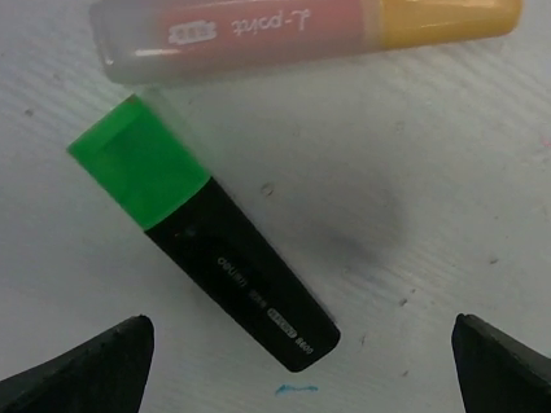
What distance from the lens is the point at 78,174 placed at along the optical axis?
0.557 ft

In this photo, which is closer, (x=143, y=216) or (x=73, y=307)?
(x=143, y=216)

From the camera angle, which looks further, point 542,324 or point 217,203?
point 542,324

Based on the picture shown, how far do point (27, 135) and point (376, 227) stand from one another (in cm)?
11.5

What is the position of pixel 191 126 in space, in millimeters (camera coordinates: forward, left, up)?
(165, 26, 25)

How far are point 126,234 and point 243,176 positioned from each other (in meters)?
0.044

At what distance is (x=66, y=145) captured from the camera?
0.167 metres

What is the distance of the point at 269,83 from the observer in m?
0.162

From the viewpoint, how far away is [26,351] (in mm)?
187

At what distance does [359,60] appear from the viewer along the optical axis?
16.0 centimetres

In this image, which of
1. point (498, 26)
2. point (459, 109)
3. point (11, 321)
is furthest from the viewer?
point (11, 321)

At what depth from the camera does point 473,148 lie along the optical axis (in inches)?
6.56

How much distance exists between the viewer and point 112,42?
14.9cm

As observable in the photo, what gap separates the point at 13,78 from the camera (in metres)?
0.162

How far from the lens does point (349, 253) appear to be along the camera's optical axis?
177mm

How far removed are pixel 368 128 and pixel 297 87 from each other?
0.086ft

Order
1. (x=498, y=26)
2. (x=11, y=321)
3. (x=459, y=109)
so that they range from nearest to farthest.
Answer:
(x=498, y=26) < (x=459, y=109) < (x=11, y=321)

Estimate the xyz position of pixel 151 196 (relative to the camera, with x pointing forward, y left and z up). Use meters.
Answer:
(0.154, 0.036, 0.003)

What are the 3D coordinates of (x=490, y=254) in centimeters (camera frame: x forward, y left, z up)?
(17.7, -7.9, -1.7)

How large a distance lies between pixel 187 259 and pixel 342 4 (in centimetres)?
8.7

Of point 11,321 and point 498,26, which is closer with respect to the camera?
point 498,26

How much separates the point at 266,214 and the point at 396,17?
7.3 centimetres

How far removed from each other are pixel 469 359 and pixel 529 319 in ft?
0.241
